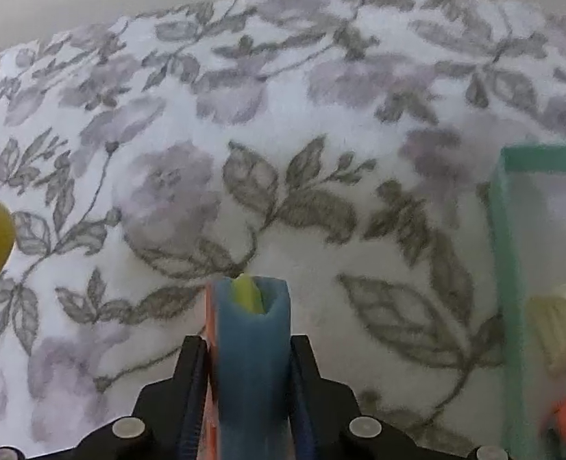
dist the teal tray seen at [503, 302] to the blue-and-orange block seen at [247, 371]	10.3 centimeters.
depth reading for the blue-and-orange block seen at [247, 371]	10.1 centimeters.
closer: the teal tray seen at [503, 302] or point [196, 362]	Point [196, 362].
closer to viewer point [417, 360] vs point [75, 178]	Point [417, 360].
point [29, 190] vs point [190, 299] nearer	Point [190, 299].
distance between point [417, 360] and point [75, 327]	15.6 centimeters.
